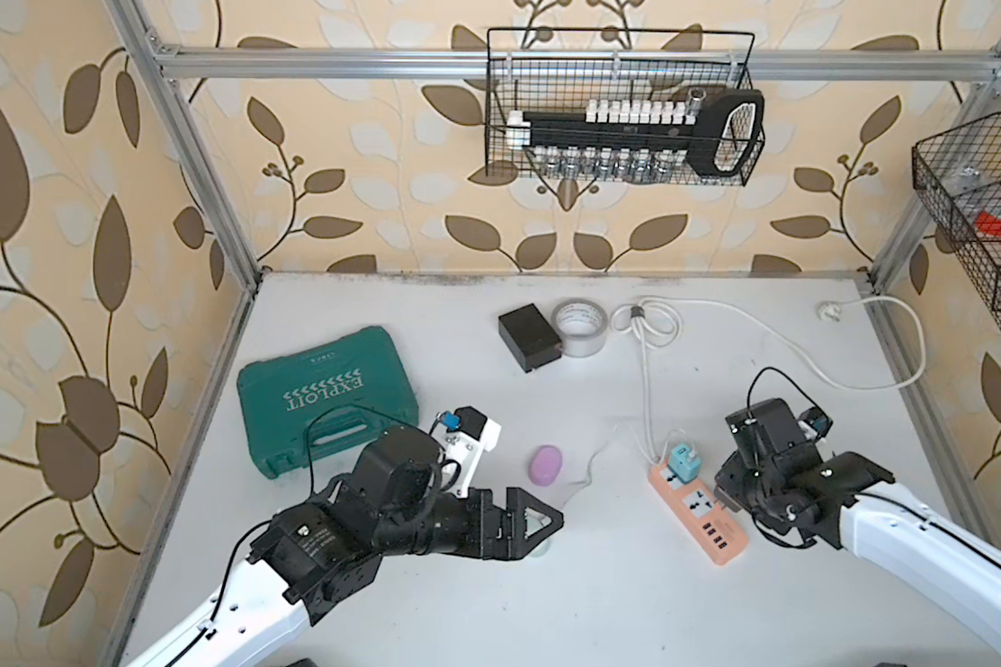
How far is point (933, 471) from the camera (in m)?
0.979
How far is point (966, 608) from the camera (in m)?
0.492
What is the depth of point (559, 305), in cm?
113.0
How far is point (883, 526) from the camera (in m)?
0.548
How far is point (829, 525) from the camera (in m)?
0.589
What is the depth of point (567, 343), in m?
1.107
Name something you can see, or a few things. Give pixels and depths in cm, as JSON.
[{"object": "white charging cable", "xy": [622, 440], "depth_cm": 99.8}, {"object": "black box", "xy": [535, 342], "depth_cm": 107.9}, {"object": "white power strip cable", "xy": [827, 312], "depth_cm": 114.5}, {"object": "clear tape roll", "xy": [582, 324], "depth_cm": 114.8}]
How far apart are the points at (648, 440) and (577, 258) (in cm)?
39.7
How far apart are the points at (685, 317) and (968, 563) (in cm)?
69.7
